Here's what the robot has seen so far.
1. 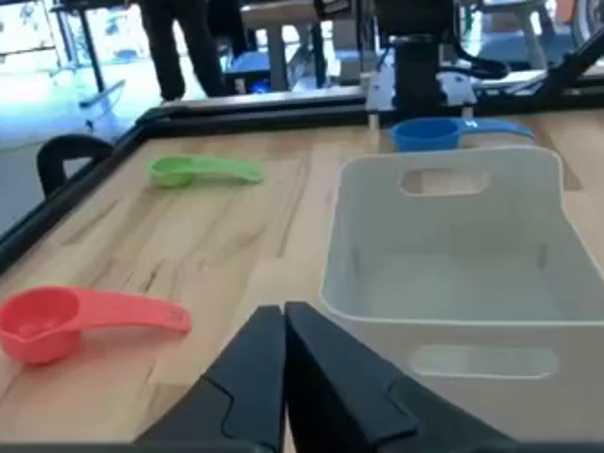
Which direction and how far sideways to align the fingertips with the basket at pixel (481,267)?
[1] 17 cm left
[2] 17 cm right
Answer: 2
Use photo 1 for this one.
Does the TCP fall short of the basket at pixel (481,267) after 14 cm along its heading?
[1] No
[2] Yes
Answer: 2
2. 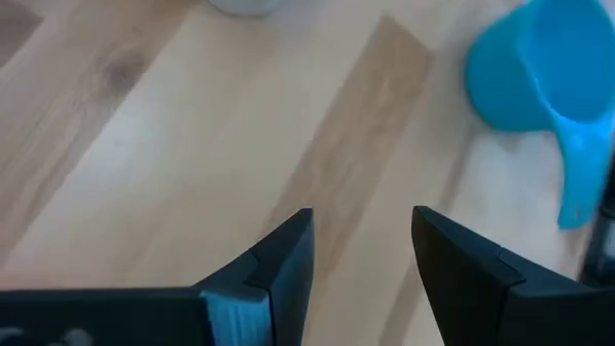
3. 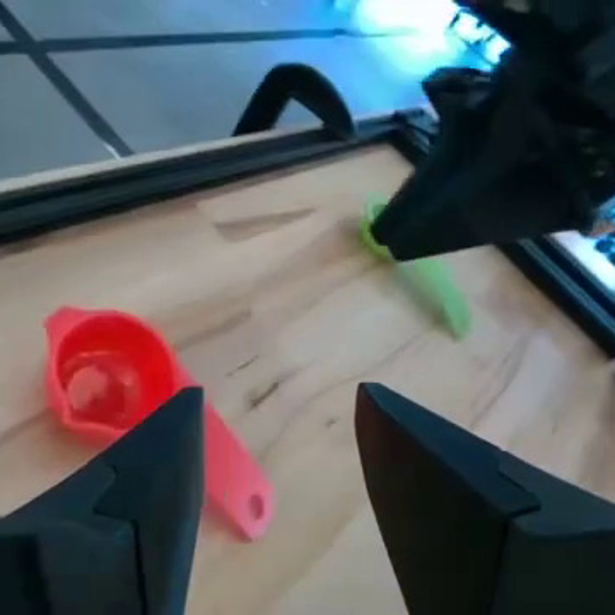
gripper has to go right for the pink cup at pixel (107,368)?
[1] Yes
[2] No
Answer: 2
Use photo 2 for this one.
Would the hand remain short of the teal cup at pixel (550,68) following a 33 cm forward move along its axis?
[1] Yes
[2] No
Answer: 2
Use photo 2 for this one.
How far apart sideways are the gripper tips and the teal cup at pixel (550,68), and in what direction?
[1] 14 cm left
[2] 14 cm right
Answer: 2
